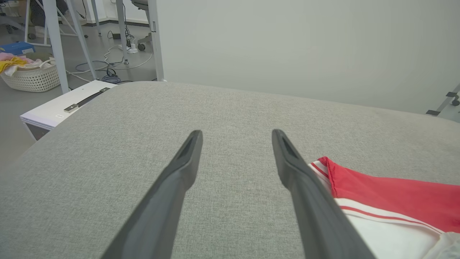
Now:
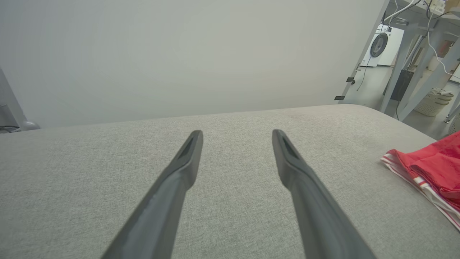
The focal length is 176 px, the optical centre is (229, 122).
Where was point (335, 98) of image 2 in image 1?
[428, 112]
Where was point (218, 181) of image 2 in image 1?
[313, 136]
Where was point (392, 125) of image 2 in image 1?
out of view
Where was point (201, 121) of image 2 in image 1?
[295, 99]
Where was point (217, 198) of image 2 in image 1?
[314, 145]
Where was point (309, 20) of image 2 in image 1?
[416, 25]
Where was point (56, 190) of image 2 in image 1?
[215, 116]
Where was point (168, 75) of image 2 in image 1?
[267, 60]
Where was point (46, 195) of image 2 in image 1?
[210, 117]
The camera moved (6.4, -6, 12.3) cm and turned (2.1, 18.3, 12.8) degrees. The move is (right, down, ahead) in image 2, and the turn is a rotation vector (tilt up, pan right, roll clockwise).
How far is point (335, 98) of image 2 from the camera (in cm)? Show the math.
Match in image 1: (428, 112)
Lens distortion: too large to triangulate
Estimated depth ≈ 79.7 cm
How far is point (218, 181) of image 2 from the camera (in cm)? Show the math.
Match in image 1: (313, 136)
Lens distortion: small
Corrected for the turn = (313, 136) rotated by (-2.1, -18.3, -12.8) degrees = (253, 130)
Shift in y = 130 - 181 = -51 px
Pixels from centre = 130 - 122 = 8 px
Depth = (focal length · move down - pixels from centre · move ahead) / shift = (176 · (-6) - 8 · 12.3) / (-51) = (-1056 - 98.4) / (-51) = -1154.4 / (-51) = 22.6 cm
